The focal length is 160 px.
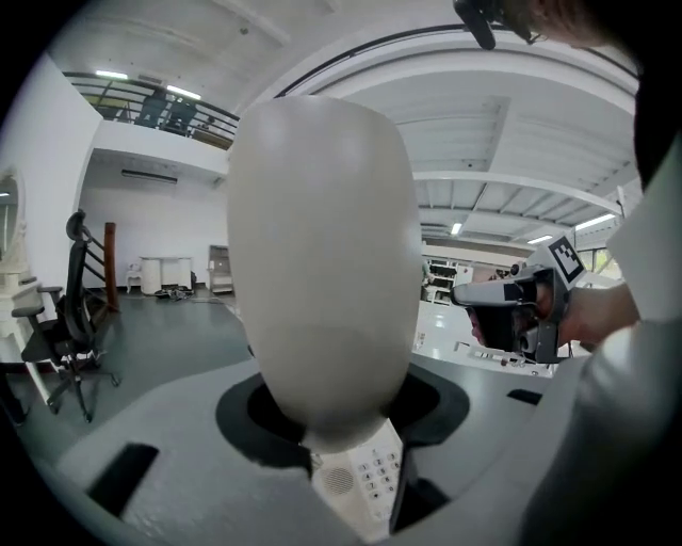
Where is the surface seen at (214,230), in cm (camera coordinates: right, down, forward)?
(-313.7, -102.6, 335.0)

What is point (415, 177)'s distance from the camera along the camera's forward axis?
0.80 meters

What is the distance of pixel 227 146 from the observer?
2245 mm

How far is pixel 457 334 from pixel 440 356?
1.971 ft

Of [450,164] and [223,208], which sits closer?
[450,164]

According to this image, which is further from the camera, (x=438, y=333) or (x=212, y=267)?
(x=212, y=267)

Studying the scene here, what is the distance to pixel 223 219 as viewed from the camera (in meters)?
3.48

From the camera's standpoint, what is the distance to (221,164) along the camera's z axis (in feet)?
7.22

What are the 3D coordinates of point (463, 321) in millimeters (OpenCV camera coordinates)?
(785, 319, 858)

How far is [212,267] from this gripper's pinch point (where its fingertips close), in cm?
467.2

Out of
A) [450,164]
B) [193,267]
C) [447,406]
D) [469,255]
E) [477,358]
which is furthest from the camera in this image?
[193,267]

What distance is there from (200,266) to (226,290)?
0.99 meters

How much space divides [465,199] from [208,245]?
477.4 cm

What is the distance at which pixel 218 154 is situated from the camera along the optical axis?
2.10 meters

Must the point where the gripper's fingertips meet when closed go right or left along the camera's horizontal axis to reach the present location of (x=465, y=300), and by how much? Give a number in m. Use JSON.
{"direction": "right", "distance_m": 0.143}

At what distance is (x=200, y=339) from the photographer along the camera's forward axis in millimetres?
1498

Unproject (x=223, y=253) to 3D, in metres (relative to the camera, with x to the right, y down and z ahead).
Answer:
(-3.081, -0.490, 3.669)

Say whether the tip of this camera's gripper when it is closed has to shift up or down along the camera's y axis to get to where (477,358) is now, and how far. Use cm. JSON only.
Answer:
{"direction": "down", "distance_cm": 68.8}

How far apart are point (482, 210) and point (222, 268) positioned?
509.4cm

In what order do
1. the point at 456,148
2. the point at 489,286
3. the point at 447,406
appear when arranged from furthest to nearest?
1. the point at 456,148
2. the point at 489,286
3. the point at 447,406

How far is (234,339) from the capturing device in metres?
1.70

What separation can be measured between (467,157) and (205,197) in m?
5.12

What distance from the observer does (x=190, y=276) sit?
2867 mm

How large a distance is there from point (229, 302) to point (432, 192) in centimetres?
412.2

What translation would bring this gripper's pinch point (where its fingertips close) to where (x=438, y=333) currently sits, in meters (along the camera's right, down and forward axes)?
(0.522, 0.279, 0.649)

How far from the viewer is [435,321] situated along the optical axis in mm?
858

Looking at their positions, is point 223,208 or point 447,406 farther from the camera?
point 223,208
